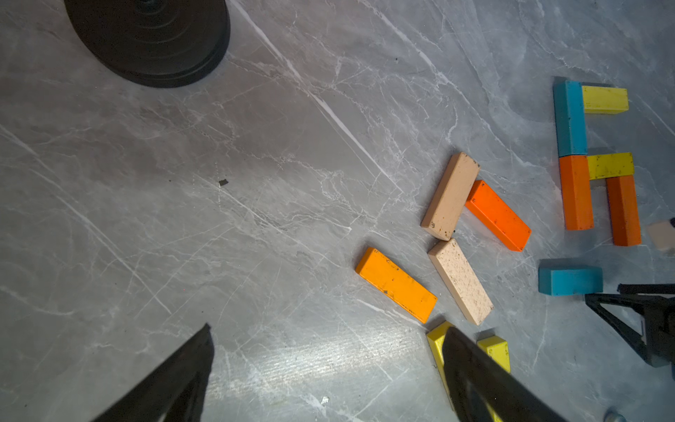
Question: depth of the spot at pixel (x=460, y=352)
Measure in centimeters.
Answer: ~8.5 centimetres

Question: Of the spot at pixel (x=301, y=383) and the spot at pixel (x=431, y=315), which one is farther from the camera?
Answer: The spot at pixel (x=431, y=315)

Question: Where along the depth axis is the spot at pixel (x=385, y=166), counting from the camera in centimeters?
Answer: ~24.7 centimetres

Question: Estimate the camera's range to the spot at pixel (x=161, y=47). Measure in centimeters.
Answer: ~18.5 centimetres

